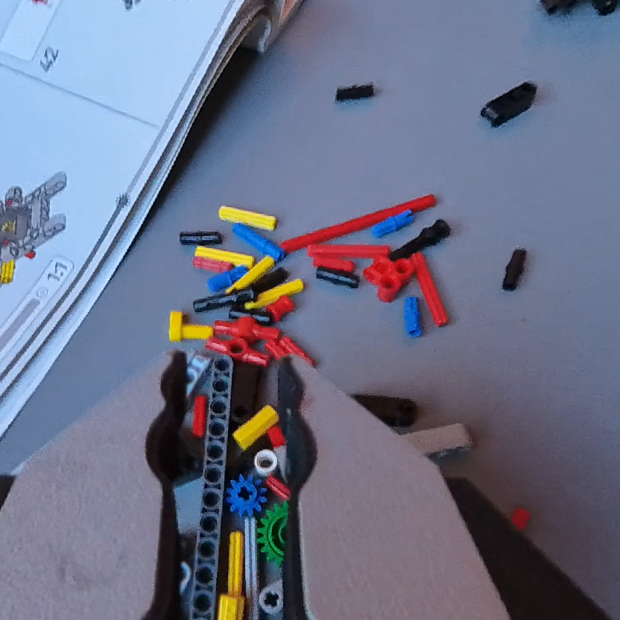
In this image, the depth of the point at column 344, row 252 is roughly 9.5 inches.
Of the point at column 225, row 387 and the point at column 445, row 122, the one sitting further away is the point at column 445, row 122.
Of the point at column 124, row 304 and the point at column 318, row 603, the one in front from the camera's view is the point at column 318, row 603.
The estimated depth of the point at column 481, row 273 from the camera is 9.5 inches.
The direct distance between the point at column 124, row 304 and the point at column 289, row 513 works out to 6.3 inches.
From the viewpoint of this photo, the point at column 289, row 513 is 3.5 inches away.
